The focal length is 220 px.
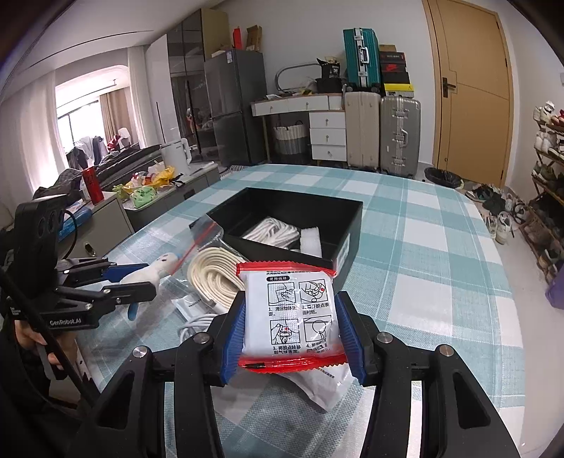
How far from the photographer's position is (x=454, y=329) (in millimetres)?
167

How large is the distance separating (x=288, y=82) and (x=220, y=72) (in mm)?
778

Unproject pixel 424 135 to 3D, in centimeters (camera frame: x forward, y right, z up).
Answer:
(170.7, 134.1, 110.7)

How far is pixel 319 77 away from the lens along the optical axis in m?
1.579

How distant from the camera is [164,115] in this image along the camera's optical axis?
249.7 cm

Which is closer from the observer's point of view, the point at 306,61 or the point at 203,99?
the point at 306,61

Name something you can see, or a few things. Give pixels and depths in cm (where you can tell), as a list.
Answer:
- black box [347,220]
- red-edged packet [290,317]: 10.2 cm

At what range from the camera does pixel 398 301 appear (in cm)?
21.3

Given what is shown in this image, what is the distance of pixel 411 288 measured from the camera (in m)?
0.224

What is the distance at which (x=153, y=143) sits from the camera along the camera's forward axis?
111.93 inches

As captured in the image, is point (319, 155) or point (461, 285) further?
point (319, 155)

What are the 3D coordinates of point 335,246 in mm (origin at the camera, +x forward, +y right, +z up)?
(294, 58, -3)

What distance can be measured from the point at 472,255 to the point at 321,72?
1994 millimetres

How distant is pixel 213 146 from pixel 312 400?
3032mm

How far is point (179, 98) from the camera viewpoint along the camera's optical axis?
2.247 metres

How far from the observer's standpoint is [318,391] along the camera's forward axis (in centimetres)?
13.8

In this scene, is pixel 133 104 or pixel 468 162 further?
pixel 133 104

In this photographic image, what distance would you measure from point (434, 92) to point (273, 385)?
244.4 centimetres
